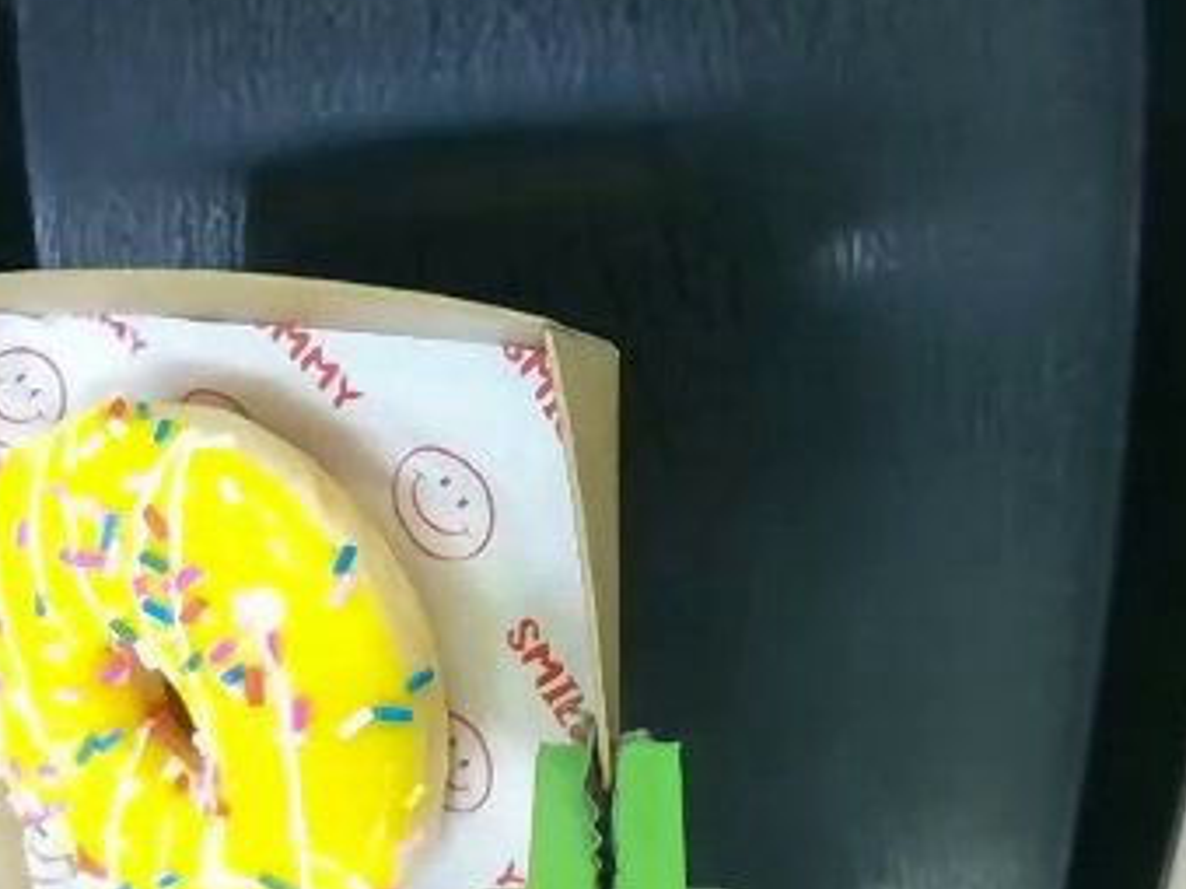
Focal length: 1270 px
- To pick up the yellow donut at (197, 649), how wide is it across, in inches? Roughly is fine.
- 3 in
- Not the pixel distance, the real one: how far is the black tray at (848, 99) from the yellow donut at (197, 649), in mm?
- 171 mm
